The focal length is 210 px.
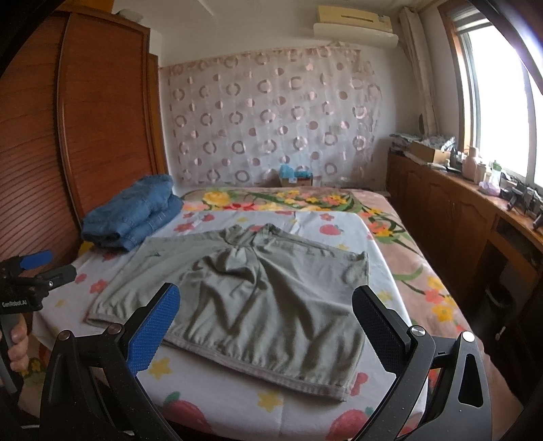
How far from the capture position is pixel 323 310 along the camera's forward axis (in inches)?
9.17

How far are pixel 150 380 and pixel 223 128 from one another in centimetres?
219.5

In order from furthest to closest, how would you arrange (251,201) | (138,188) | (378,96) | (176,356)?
1. (378,96)
2. (251,201)
3. (138,188)
4. (176,356)

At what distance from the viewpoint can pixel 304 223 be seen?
1.540ft

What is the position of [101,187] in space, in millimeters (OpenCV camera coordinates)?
(-850, -195, 826)

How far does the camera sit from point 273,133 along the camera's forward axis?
1967 mm

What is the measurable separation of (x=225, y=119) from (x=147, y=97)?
3.242 feet

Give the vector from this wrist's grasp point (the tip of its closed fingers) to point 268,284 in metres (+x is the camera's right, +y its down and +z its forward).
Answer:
(0.002, 0.048, 0.160)

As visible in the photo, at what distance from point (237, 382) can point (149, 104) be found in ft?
5.123

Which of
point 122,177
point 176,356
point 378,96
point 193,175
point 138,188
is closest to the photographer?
point 176,356

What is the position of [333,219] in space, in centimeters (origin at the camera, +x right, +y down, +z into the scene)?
(16.0, -1.4, 47.9)

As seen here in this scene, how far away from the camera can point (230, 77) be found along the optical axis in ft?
5.626

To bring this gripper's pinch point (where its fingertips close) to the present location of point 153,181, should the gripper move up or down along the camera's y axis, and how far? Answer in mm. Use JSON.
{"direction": "up", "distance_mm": 155}

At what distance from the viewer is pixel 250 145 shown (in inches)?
80.41

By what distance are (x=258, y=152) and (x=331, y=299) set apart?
2.009 metres

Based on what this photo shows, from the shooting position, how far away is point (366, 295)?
0.300ft

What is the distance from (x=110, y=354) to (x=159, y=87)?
2638mm

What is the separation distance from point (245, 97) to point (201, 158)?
817 mm

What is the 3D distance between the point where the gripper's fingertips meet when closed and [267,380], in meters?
0.121

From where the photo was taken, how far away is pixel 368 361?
0.563ft

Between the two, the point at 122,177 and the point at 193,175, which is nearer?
the point at 122,177

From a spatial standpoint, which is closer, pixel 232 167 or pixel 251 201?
pixel 251 201

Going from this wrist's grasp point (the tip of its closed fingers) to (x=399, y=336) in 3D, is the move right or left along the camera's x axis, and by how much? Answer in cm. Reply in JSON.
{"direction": "right", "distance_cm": 5.0}

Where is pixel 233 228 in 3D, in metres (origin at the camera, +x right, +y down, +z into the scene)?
(-0.071, 0.007, 0.451)

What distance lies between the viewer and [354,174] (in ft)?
6.560

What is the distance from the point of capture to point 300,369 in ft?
0.564
